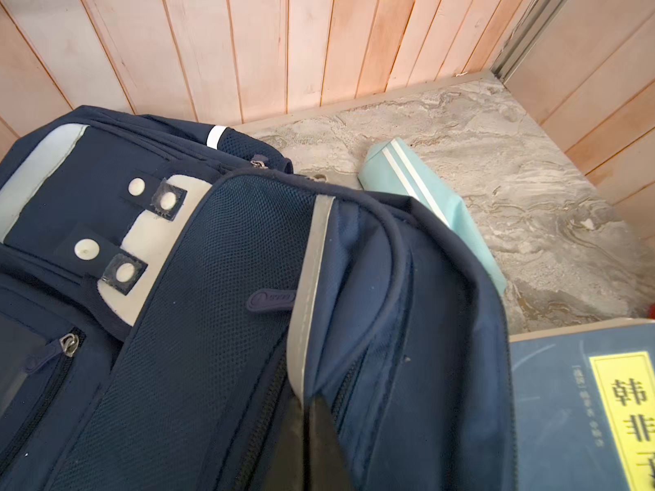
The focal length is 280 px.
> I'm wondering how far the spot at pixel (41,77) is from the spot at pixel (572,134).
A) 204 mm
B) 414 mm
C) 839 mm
C) 839 mm
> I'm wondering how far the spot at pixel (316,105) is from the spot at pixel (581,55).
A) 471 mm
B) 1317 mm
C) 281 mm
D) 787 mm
A) 471 mm
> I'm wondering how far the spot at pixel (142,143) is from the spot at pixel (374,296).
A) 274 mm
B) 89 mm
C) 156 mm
A) 274 mm
